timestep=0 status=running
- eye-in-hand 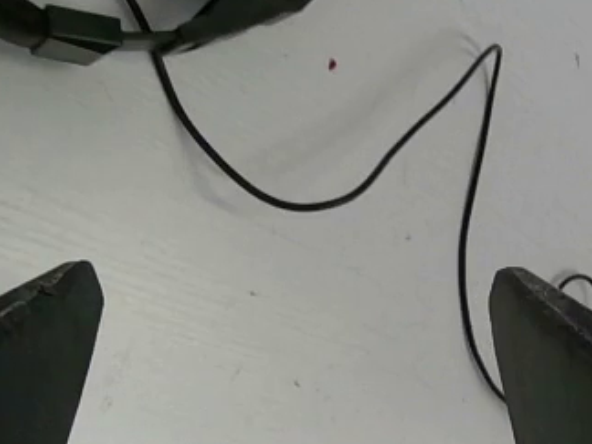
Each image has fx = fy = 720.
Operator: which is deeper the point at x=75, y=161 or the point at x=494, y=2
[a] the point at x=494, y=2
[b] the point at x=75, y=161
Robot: [a]
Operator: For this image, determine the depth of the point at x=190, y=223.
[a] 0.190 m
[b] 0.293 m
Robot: [b]
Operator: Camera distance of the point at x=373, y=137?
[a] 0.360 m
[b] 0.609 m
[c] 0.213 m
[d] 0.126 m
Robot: [a]
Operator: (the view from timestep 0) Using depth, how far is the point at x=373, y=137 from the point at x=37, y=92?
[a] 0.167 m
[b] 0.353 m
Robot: [a]
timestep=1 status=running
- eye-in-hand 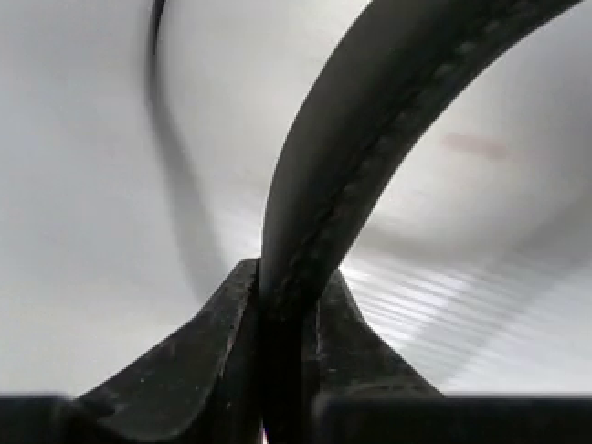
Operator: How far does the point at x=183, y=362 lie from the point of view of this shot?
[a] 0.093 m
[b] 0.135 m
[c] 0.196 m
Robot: [a]
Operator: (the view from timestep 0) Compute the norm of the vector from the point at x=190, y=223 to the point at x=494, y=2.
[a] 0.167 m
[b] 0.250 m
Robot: [b]
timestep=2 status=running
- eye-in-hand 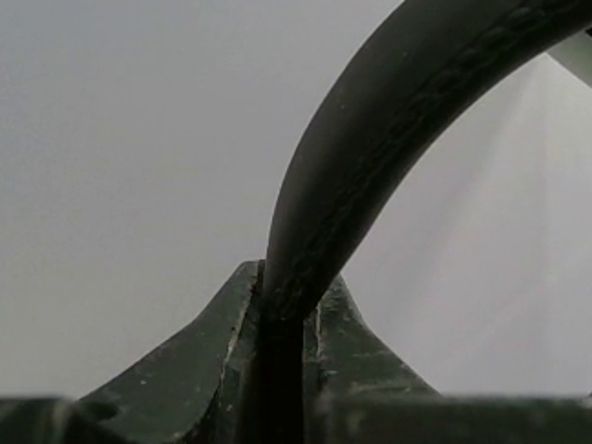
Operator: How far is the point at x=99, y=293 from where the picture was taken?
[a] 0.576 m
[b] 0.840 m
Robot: [b]
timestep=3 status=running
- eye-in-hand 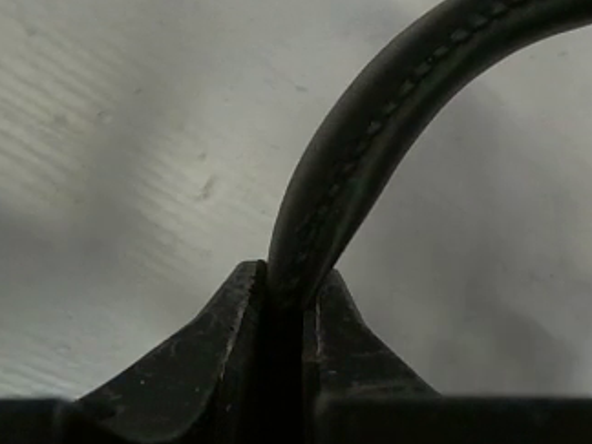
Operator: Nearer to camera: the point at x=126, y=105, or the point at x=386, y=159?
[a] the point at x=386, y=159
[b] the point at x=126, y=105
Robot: [a]
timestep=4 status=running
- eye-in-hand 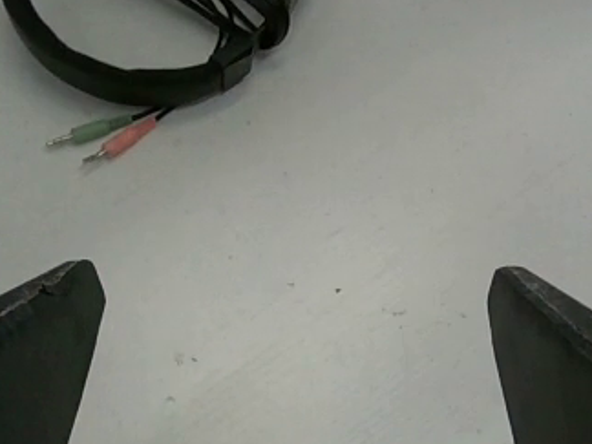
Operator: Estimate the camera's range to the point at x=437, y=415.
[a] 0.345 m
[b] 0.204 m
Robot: [a]
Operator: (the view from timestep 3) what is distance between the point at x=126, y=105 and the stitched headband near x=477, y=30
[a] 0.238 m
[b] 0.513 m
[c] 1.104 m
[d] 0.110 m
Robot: [d]
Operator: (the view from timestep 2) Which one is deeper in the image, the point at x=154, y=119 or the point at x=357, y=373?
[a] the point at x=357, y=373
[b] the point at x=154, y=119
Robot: [b]
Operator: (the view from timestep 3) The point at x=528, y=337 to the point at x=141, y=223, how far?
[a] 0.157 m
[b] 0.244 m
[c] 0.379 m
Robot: [a]
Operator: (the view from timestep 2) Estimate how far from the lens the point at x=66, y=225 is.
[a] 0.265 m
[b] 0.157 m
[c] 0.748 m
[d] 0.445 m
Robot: [c]
